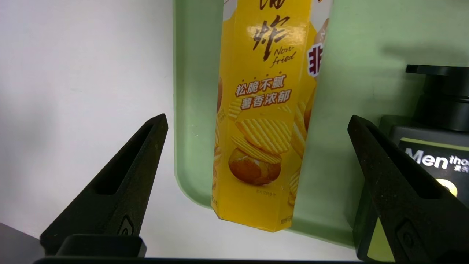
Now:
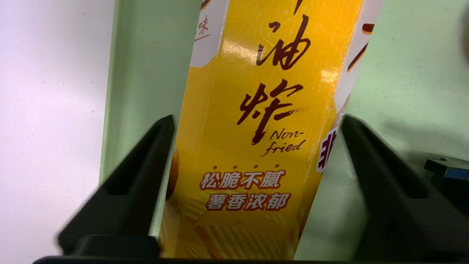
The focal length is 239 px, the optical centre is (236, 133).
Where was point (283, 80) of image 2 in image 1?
[277, 15]
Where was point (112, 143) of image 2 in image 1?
[180, 98]
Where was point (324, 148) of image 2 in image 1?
[311, 57]
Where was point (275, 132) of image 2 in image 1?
[276, 50]
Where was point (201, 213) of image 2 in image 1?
[238, 113]
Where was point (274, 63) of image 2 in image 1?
[270, 6]
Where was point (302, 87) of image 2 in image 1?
[289, 17]
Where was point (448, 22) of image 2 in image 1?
out of view
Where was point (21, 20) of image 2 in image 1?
[116, 22]
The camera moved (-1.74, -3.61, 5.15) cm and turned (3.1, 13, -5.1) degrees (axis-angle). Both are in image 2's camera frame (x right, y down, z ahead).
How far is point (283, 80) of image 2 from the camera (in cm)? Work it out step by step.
In image 1: (277, 15)
Lens distortion: small
Corrected for the turn = (277, 15) rotated by (-3.1, -13, 5.1) degrees = (231, 34)
Parallax in x = 231 - 283 = -52 px
Pixels from centre = 231 - 236 = -5 px
Depth = (focal length * move right - pixels from centre * move ahead) / parallax = (239 * (-1.74) - (-5) * 5.15) / (-52) = (-415.86 - (-25.75)) / (-52) = -390.11 / (-52) = 7.5 cm
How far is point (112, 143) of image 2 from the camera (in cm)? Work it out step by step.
In image 1: (180, 98)
Lens distortion: small
Corrected for the turn = (180, 98) rotated by (-3.1, -13, 5.1) degrees = (122, 101)
Parallax in y = 101 - 143 = -42 px
Pixels from centre = 101 - 133 = -32 px
Depth = (focal length * move down - pixels from centre * move ahead) / parallax = (239 * (-3.61) - (-32) * 5.15) / (-42) = (-862.79 - (-164.8)) / (-42) = -697.99 / (-42) = 16.6 cm
